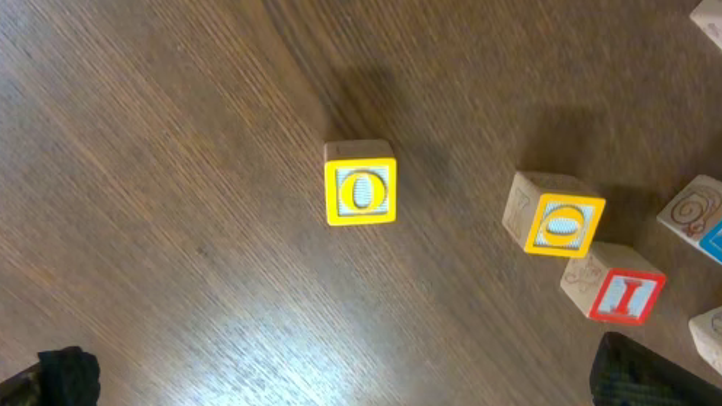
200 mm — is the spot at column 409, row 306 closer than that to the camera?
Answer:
No
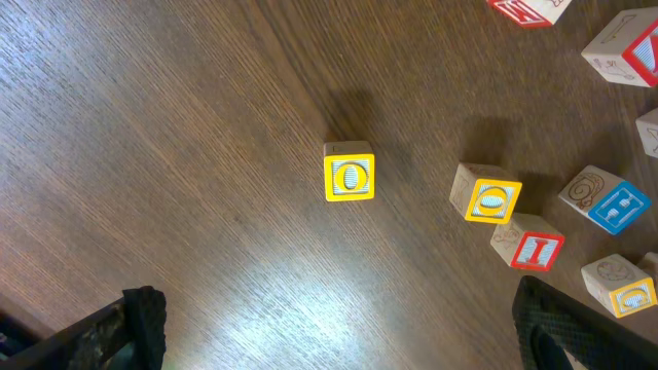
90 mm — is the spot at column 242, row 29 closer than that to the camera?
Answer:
No
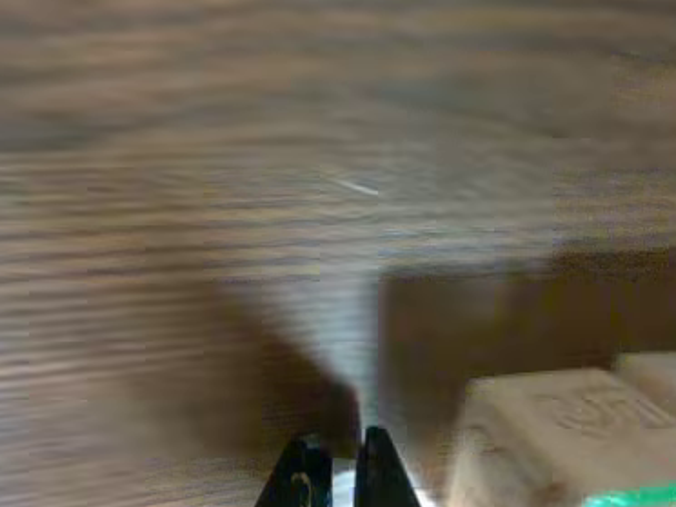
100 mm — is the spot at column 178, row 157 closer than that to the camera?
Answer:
Yes
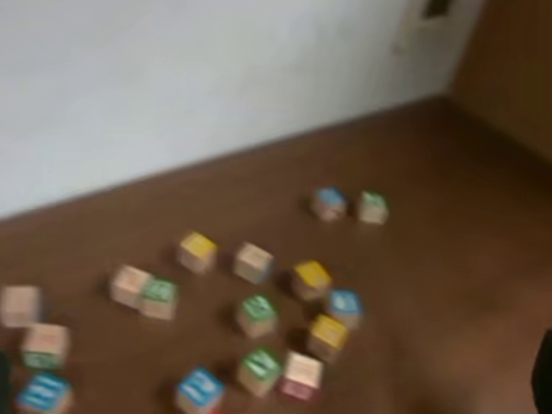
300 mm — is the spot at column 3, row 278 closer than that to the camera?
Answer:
No
